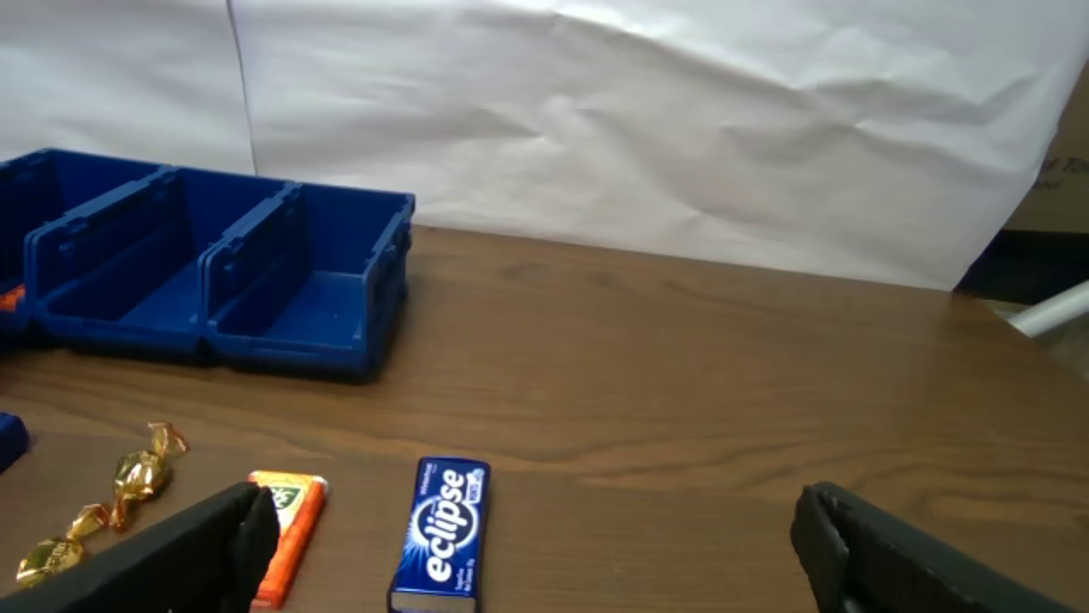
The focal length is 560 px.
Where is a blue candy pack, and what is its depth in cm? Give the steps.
Location: (436, 581)
Edge pixels: (407, 533), (482, 539)
Size in the image = √((482 - 407)² + (539 - 533)²) = 75 px
Real size ≈ 3.4 cm
Distance from the camera = focal length × real size / size in the image = 560 × 3.4 / 75 = 25.4 cm
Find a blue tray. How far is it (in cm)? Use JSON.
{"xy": [269, 257], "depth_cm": 40.2}
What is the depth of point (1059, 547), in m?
0.331
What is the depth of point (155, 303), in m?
0.415
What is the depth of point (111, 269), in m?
0.380
